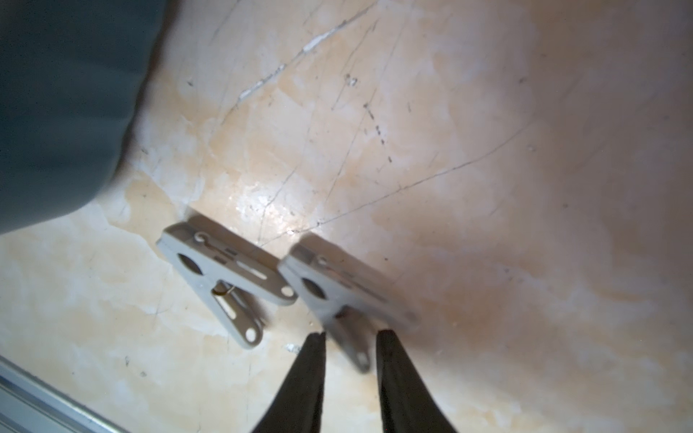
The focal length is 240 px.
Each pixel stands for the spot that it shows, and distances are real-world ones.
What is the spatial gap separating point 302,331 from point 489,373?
0.08 metres

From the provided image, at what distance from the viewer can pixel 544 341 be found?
97mm

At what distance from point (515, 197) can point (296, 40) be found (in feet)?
0.30

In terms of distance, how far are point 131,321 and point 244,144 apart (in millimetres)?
102

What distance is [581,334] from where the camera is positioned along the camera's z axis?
0.309 ft

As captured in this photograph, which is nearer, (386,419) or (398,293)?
(386,419)

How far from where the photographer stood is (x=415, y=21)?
3.03 inches

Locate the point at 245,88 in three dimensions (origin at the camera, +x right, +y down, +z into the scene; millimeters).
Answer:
(-37, -42, 87)

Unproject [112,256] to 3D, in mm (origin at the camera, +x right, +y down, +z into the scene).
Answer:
(-107, 18, 110)

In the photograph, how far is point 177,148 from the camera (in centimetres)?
9.5

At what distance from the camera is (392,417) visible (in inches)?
2.67

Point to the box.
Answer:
(56, 112)

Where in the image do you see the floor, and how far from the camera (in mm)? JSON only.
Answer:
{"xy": [488, 150], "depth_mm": 83}

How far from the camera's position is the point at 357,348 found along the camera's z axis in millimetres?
102

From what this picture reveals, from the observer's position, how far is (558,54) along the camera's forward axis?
0.245 ft

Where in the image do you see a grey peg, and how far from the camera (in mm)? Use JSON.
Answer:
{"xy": [336, 296], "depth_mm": 92}

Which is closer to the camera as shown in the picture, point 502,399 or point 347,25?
point 347,25

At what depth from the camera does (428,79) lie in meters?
0.08

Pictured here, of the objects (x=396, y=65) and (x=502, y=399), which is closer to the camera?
(x=396, y=65)

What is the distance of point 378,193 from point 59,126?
0.309ft
